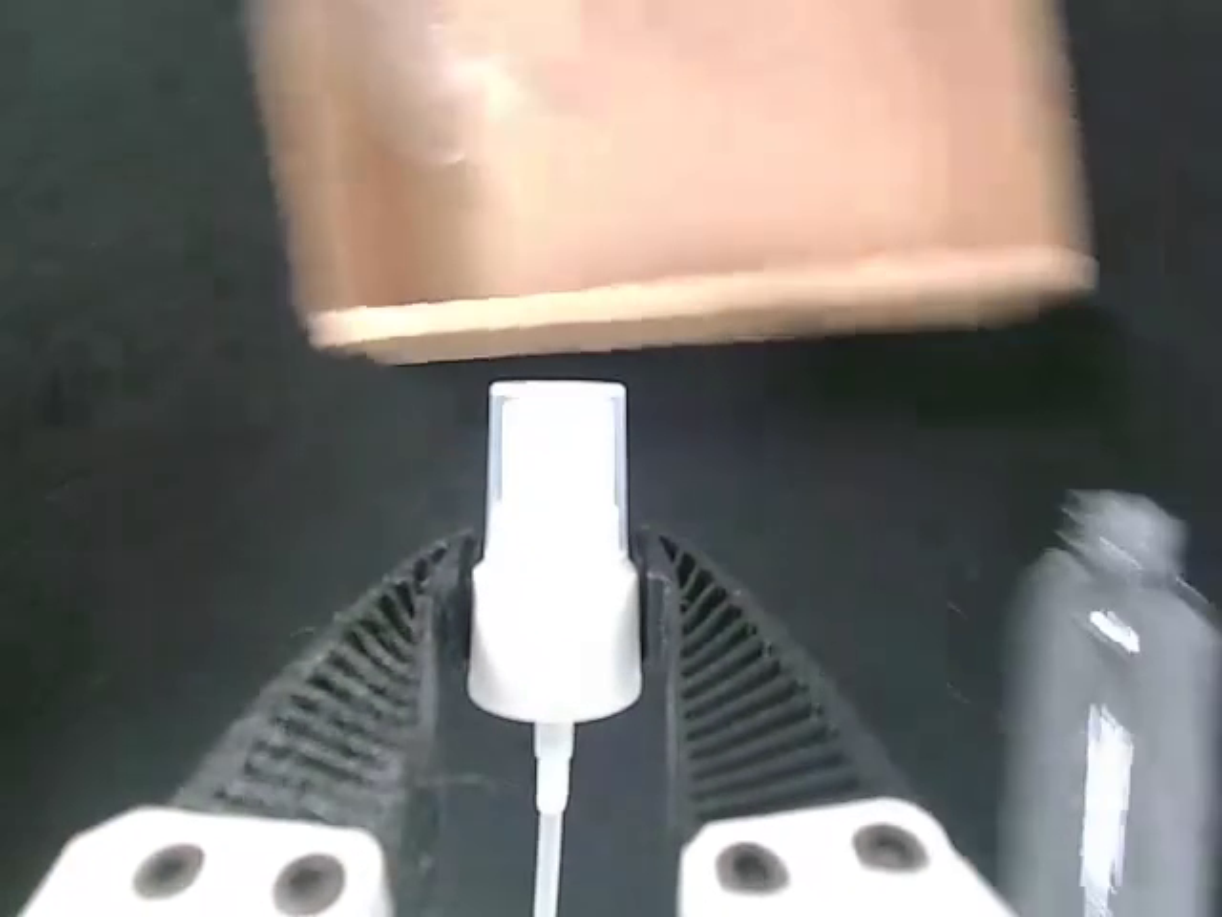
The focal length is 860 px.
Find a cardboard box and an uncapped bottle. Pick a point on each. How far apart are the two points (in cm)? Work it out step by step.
Cardboard box: pixel (669, 213), depth: about 22.4 cm
Uncapped bottle: pixel (1112, 690), depth: about 22.3 cm
Gap in the image plane: about 16.7 cm
Depth gap = 22.4 - 22.3 = 0.1 cm
Distance = sqrt(gap in the image plane^2 + depth gap^2) = sqrt(16.7^2 + 0.1^2) = 16.7 cm
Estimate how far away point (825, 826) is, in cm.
7.9
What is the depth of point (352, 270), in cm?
18.6
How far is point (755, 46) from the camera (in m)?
0.221
